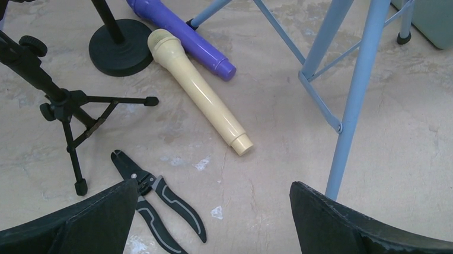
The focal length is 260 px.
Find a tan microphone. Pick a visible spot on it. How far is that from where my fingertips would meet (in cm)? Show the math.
Where the fingertips would meet: pixel (213, 185), depth: about 14.8 cm
Tan microphone: pixel (164, 44), depth: about 38.1 cm
Forward = object depth - fingertip depth = 38.1 - 14.8 = 23.3 cm
Right of the fingertips: about -8.5 cm
Down from the fingertips: about -17.3 cm
Straight-line distance = sqrt(forward^2 + right^2 + down^2) = sqrt(23.3^2 + (-8.5)^2 + (-17.3)^2) = 30.2 cm
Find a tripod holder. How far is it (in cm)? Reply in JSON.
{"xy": [18, 55], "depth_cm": 22.2}
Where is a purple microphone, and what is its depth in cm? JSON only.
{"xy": [213, 58], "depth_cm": 39.2}
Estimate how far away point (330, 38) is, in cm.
28.7
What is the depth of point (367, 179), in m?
0.355
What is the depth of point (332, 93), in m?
0.403
